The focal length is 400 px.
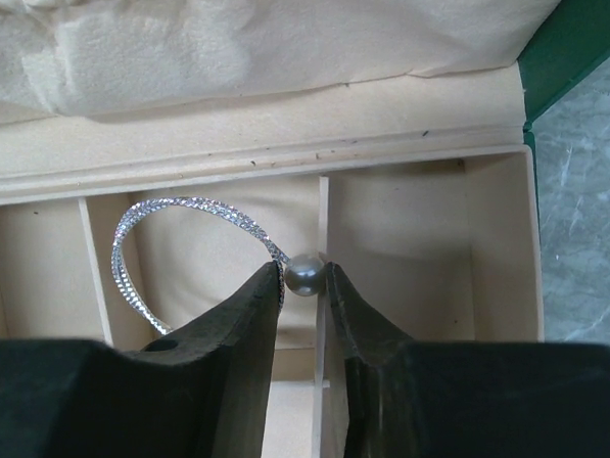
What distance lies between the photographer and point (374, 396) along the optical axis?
0.049 metres

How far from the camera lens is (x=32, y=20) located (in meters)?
0.081

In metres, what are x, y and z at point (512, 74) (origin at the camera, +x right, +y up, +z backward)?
(0.062, 0.046, -0.116)

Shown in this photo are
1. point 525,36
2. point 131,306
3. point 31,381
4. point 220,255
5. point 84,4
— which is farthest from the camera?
point 220,255

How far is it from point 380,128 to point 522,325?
0.080 meters

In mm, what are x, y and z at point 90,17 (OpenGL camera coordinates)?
(-43, 43, -81)

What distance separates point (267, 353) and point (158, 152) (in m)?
0.071

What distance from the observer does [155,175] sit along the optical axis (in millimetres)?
126

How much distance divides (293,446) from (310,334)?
5.8 centimetres

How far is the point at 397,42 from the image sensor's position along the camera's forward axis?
0.100 metres

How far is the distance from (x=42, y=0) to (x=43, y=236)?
147mm

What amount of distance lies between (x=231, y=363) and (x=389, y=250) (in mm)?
116

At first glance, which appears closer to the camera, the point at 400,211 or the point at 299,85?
the point at 299,85

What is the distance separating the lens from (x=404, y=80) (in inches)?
4.72

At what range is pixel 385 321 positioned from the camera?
0.090 meters

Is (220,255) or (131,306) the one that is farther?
(220,255)

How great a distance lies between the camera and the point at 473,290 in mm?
178

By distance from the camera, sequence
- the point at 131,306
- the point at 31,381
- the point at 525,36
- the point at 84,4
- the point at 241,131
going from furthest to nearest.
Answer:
the point at 131,306
the point at 241,131
the point at 525,36
the point at 84,4
the point at 31,381

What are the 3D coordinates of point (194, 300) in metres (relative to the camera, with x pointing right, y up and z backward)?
(-0.051, -0.033, -0.188)

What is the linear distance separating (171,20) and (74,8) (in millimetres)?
18

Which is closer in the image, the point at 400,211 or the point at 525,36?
the point at 525,36

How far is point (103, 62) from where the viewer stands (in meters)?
0.091

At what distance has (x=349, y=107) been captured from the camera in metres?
0.121
